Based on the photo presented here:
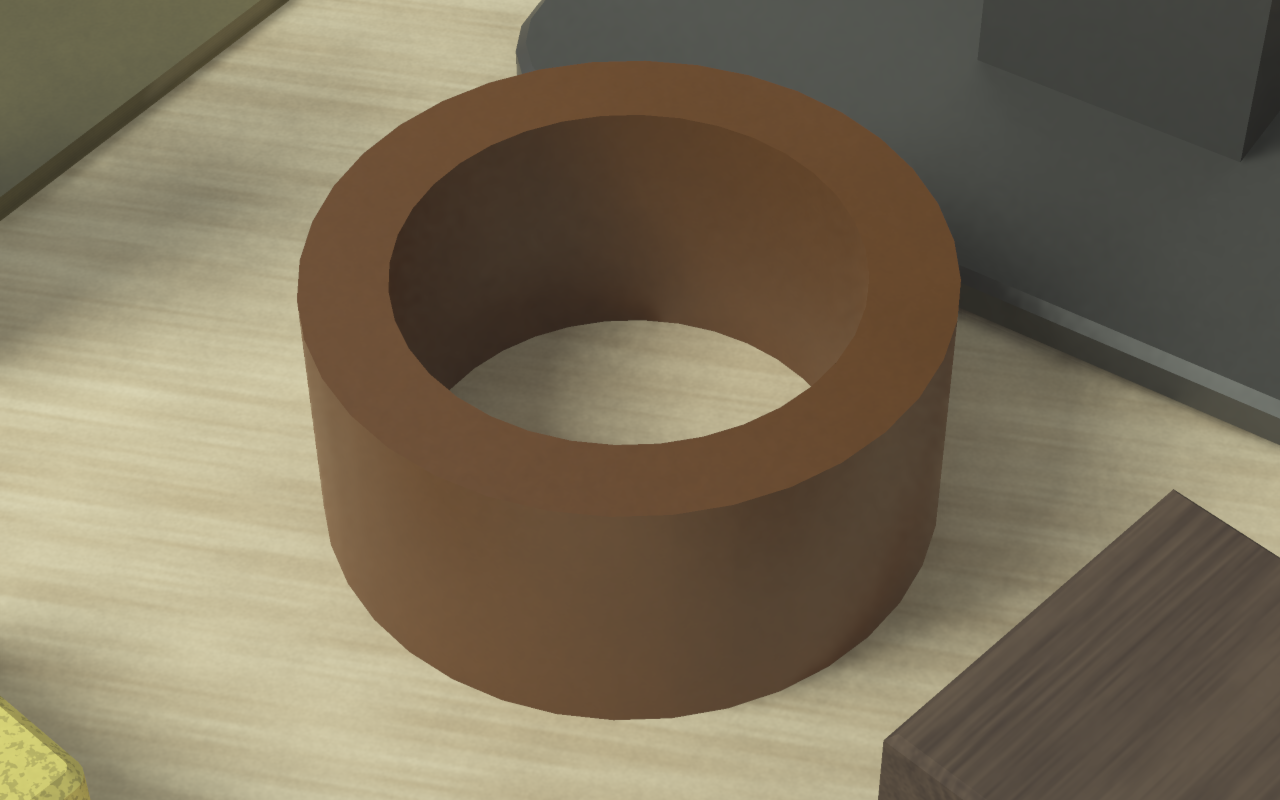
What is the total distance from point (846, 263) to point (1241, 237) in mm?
86

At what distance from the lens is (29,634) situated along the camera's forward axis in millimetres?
452

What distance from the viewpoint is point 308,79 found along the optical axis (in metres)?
0.550

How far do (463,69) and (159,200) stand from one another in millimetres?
68

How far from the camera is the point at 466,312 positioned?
48.3 cm

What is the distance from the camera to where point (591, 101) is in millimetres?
470

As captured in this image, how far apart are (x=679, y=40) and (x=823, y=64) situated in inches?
1.13

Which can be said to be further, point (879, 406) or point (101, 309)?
point (101, 309)

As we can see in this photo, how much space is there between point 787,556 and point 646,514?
0.027m

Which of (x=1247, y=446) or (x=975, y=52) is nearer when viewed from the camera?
(x=1247, y=446)

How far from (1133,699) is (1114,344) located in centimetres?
13.1

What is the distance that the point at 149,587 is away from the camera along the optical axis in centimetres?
45.9

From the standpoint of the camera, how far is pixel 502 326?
49.3cm

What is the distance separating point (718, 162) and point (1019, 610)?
0.090m

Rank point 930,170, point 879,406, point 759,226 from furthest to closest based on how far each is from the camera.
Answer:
point 930,170
point 759,226
point 879,406

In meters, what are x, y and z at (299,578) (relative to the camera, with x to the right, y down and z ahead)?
(-0.056, 0.029, 0.460)

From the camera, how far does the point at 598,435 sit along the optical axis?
482 mm

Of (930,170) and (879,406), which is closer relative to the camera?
(879,406)

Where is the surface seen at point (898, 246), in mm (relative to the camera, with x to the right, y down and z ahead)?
(41, -24, 445)

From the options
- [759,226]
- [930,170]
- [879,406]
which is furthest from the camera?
[930,170]

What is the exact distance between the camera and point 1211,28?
500mm

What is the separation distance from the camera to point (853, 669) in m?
0.446

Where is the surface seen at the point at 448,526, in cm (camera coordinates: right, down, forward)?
(-2.9, 1.9, 41.8)
